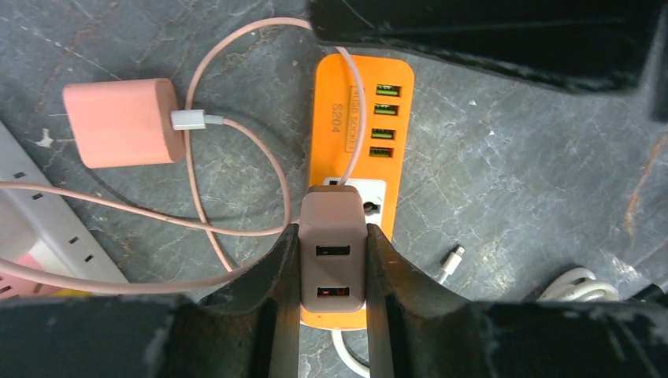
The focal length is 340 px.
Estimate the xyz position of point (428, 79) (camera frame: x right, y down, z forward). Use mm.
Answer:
(53, -65, 200)

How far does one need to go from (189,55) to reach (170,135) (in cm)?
4.5

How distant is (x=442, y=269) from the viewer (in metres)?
0.243

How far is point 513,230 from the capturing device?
24.1 centimetres

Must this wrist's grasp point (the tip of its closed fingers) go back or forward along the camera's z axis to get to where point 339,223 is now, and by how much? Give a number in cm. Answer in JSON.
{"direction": "back", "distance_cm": 2.2}

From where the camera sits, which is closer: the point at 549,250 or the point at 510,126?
the point at 510,126

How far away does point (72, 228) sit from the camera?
190 mm

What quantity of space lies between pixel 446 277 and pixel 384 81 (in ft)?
0.491

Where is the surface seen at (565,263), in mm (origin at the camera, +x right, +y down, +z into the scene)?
(171, 56, 256)

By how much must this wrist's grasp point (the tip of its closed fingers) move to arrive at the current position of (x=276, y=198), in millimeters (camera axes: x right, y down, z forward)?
(-37, -14, 63)

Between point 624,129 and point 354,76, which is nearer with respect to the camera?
point 354,76

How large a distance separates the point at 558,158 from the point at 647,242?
4.43 inches

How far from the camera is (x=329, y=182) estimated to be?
18.0 cm

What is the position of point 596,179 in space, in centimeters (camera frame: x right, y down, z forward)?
(18.0, -0.7, 23.6)

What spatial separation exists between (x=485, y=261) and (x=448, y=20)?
0.694 feet

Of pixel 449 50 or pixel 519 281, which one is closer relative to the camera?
pixel 449 50

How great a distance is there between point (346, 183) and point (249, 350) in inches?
5.23

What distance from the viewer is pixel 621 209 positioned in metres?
0.246

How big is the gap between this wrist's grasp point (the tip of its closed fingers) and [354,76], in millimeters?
74

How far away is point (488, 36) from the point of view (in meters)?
0.067

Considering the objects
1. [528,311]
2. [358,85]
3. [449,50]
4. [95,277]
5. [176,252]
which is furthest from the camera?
[176,252]

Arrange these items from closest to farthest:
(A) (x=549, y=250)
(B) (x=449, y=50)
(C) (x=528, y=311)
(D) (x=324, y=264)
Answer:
(C) (x=528, y=311)
(B) (x=449, y=50)
(D) (x=324, y=264)
(A) (x=549, y=250)

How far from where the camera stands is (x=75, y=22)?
17.0cm

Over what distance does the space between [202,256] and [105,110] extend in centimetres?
10.2

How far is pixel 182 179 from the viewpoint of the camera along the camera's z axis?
0.201 metres

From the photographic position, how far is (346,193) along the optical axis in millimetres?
147

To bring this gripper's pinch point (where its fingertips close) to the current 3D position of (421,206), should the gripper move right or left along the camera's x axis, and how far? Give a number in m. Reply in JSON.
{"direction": "right", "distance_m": 0.056}
